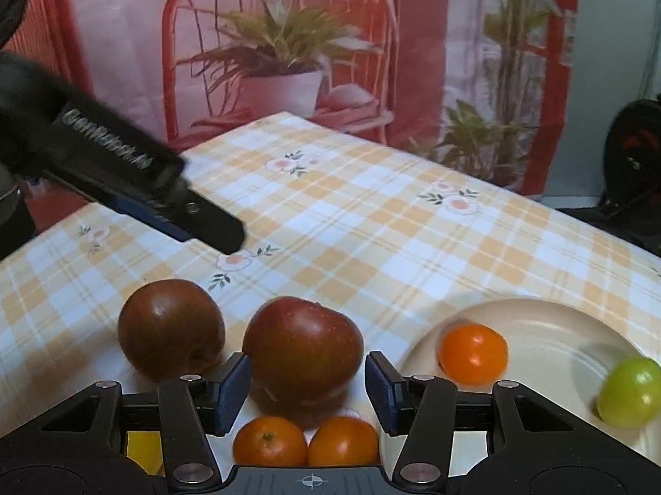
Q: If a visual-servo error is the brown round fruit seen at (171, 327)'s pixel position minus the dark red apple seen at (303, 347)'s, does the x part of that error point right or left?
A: Left.
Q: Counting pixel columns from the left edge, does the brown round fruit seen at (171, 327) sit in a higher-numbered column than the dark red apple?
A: No.
